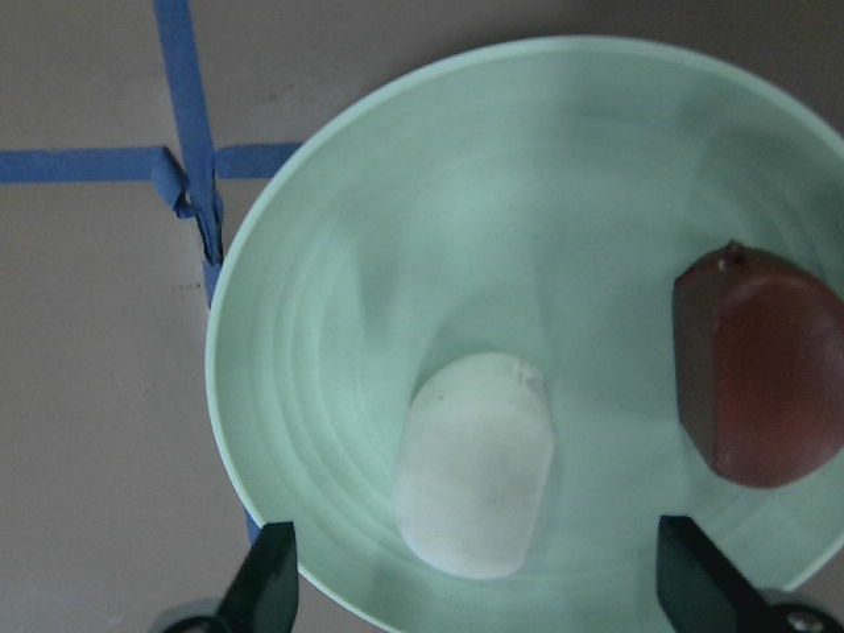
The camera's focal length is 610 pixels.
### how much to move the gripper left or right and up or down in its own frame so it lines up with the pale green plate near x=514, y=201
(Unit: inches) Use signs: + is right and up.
(0.5, 3.5)

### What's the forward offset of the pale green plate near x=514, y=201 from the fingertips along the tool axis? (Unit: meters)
0.026

